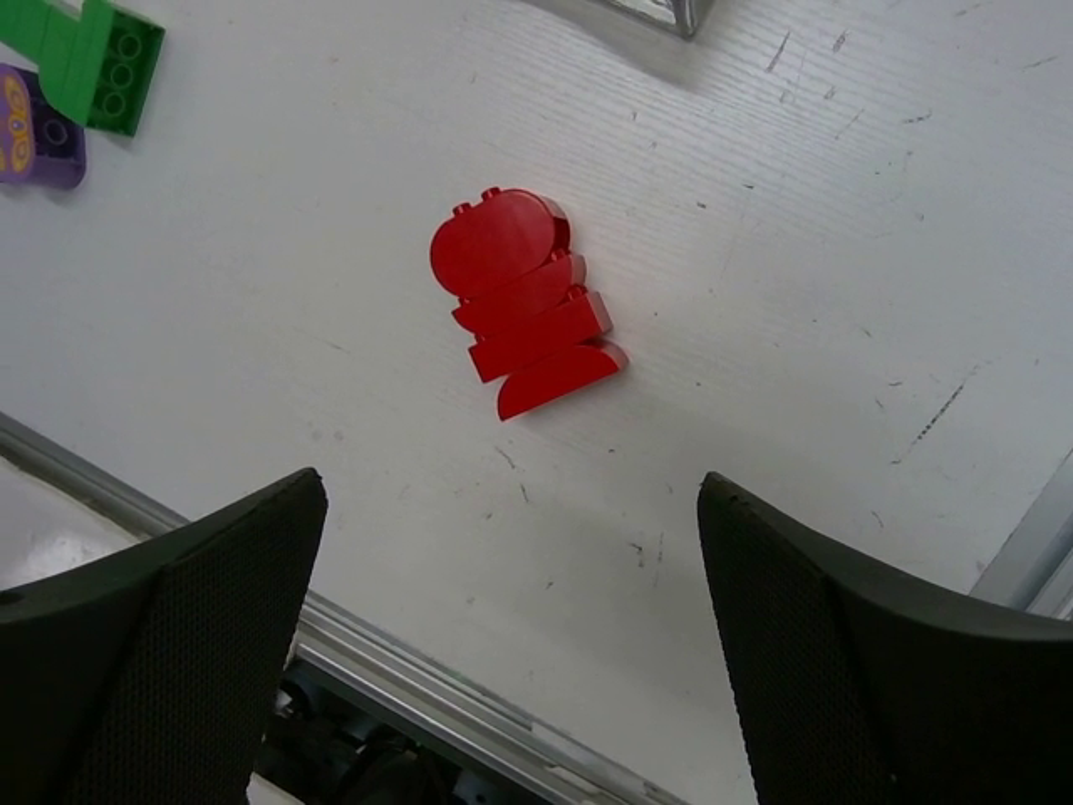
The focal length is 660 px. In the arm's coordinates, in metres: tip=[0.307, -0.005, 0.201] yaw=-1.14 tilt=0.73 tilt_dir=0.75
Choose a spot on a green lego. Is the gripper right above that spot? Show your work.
Green lego: at (94, 57)
Going straight down, the gripper lands at: (629, 373)
Gap right in the picture ~ -0.279 m
Gap up in the picture ~ 0.158 m
Picture right, in the arm's axes = (cos(yaw), sin(yaw)) = (cos(-1.14), sin(-1.14)) = (0.418, -0.909)
Picture up, in the arm's axes = (-sin(yaw), cos(yaw)) = (0.909, 0.418)
Move = gap right * picture right + gap up * picture up = -0.279 * (0.418, -0.909) + 0.158 * (0.909, 0.418) = (0.027, 0.320) m
Target = tip + move = (0.307, -0.005) + (0.027, 0.320) = (0.334, 0.315) m
Distance to move = sqrt(0.027**2 + 0.320**2) = 0.321 m
Lined up (within 0.02 m)? 0.321 >= 0.02, so no
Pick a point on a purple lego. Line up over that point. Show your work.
Purple lego: at (42, 146)
Going straight down, the gripper lands at: (629, 373)
Gap right in the picture ~ -0.332 m
Gap up in the picture ~ 0.117 m
Picture right, in the arm's axes = (cos(yaw), sin(yaw)) = (cos(-1.14), sin(-1.14)) = (0.418, -0.909)
Picture up, in the arm's axes = (-sin(yaw), cos(yaw)) = (0.909, 0.418)
Move = gap right * picture right + gap up * picture up = -0.332 * (0.418, -0.909) + 0.117 * (0.909, 0.418) = (-0.032, 0.351) m
Target = tip + move = (0.307, -0.005) + (-0.032, 0.351) = (0.275, 0.346) m
Distance to move = sqrt((-0.032)**2 + 0.351**2) = 0.352 m
Already lined up (within 0.02 m)? 0.352 >= 0.02, so no
